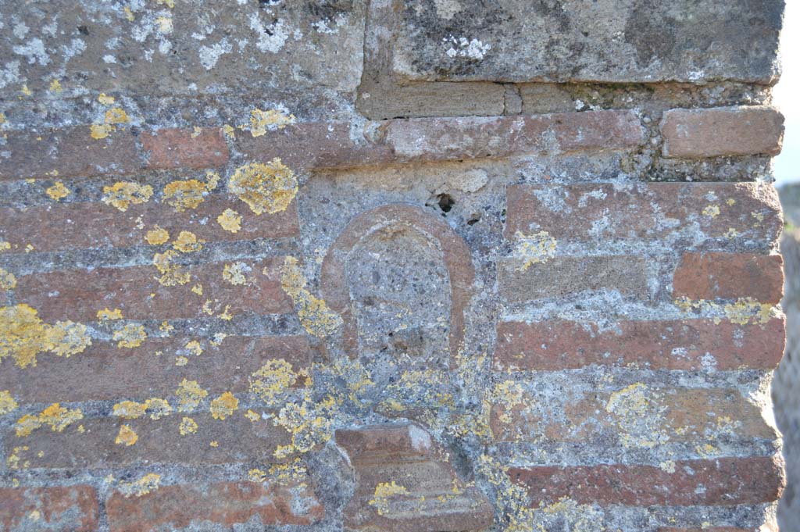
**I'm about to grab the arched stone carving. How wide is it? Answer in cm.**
12.8 cm

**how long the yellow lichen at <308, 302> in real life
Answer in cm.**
7.3 cm

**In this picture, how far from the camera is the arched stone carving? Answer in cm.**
77.4 cm

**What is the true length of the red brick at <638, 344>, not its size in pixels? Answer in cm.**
24.1 cm

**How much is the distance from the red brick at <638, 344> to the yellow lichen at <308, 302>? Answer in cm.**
28.1 cm

